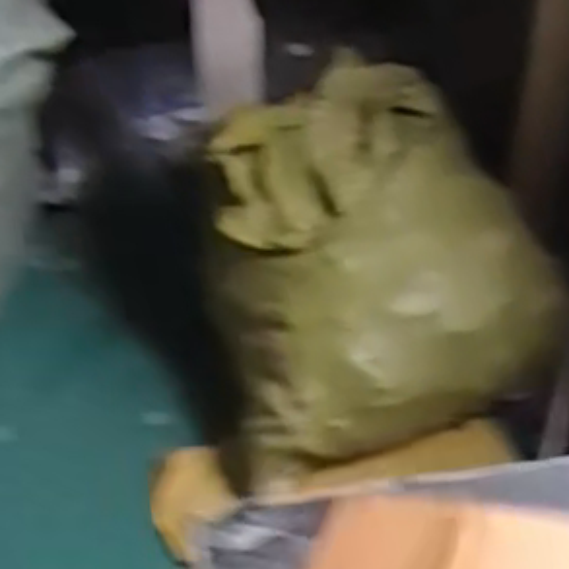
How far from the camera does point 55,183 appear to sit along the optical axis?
7.334 ft

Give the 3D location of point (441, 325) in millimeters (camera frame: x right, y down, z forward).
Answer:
(258, 67, 1921)

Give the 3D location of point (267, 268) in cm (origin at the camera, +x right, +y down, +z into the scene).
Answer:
(-2.7, -2.5, 190.4)

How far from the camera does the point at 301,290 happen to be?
6.193 ft

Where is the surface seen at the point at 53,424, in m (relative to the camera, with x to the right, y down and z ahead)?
(-0.374, 0.226, 1.966)

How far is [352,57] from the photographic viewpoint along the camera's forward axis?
2088 mm

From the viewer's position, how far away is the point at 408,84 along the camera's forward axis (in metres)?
2.04

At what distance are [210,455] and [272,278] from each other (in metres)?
0.30

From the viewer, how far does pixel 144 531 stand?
1.84m

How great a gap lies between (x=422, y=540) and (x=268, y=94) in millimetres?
1422

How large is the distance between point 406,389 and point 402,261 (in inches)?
8.12

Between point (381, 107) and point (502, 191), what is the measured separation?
0.26 meters

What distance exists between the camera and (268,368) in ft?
5.94

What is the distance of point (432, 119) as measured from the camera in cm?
203.9

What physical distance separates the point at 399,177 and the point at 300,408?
40.9cm

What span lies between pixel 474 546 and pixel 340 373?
3.662 feet

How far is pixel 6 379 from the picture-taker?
2.02 m

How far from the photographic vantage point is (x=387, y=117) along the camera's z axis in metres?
2.01
